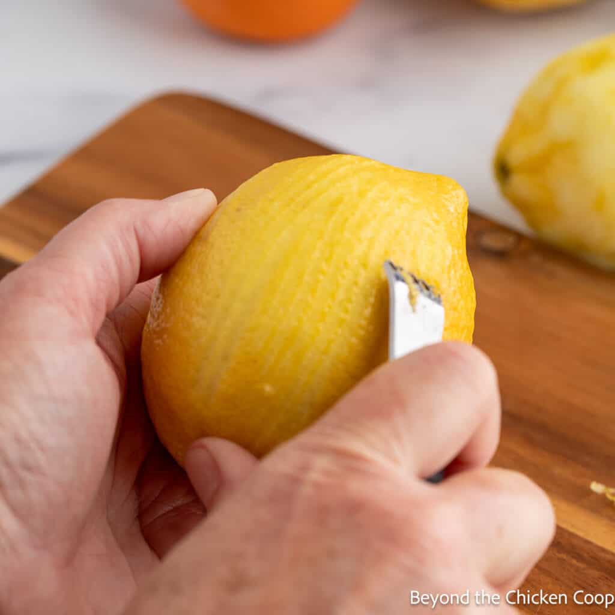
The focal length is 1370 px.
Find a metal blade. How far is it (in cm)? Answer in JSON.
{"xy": [411, 312], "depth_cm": 29.4}
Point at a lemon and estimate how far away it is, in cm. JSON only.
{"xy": [296, 296], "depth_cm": 29.9}
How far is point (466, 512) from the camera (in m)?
0.27
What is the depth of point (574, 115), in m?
0.43
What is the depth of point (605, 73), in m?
0.44
